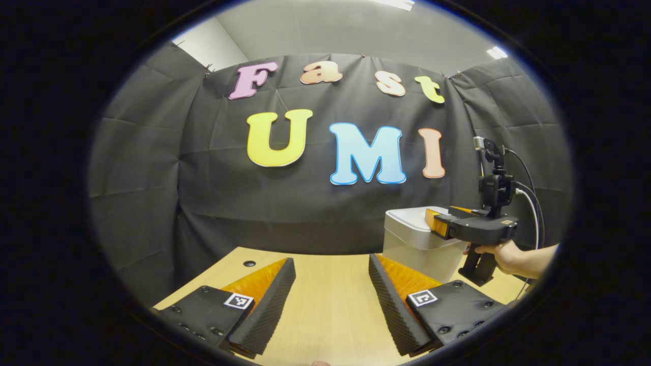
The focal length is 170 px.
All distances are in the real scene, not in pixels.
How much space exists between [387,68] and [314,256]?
4.862 ft

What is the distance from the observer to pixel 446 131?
825 mm

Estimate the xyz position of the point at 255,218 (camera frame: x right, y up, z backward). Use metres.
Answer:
(-0.344, -0.186, -0.749)

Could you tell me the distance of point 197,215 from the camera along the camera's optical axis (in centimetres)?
73.8

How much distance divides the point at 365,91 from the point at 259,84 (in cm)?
69.1

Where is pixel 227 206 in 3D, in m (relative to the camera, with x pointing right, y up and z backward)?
(-0.510, -0.123, -0.745)

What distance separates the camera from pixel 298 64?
2.727 feet

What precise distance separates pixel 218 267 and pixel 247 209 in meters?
0.36

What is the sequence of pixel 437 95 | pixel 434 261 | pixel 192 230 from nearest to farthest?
pixel 434 261
pixel 192 230
pixel 437 95

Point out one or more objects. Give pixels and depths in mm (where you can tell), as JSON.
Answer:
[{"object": "wooden table", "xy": [325, 284], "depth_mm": 481}, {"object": "cable", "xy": [534, 205]}, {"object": "white garbage bin", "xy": [417, 244], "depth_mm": 284}]

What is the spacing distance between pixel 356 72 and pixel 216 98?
3.176 ft

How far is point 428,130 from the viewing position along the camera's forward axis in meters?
0.82

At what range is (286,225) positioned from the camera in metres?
0.75

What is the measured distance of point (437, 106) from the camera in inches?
32.63

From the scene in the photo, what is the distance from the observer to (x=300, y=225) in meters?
0.75

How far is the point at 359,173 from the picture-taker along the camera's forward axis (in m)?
0.77

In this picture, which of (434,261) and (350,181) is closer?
(434,261)
